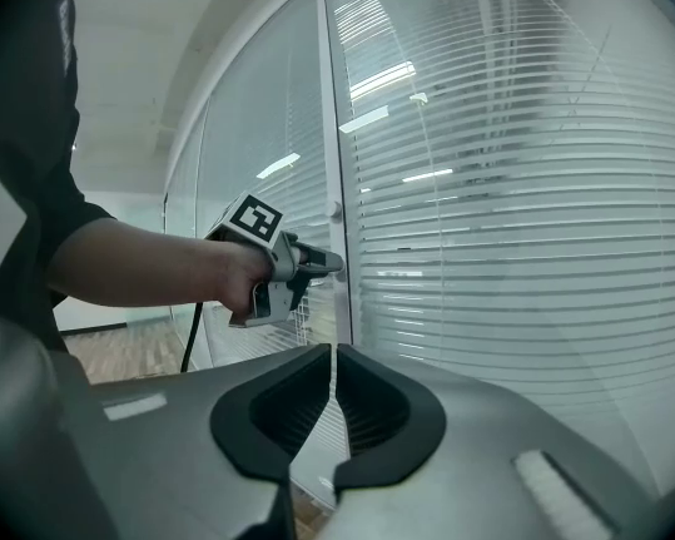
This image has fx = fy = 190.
Which object, the spot at pixel x=433, y=208 or the spot at pixel x=207, y=296, has more distance to the camera?
A) the spot at pixel x=207, y=296 B) the spot at pixel x=433, y=208
B)
Which object lies further away from the lens, the spot at pixel x=211, y=221 or the spot at pixel x=252, y=122?
A) the spot at pixel x=211, y=221 B) the spot at pixel x=252, y=122
A)
between the spot at pixel x=461, y=311 and the spot at pixel x=223, y=371 which is further from camera
A) the spot at pixel x=461, y=311 B) the spot at pixel x=223, y=371
A)
How far is the spot at pixel x=406, y=348 from where the picture was taken?
A) 531 mm B) 261 mm
B)
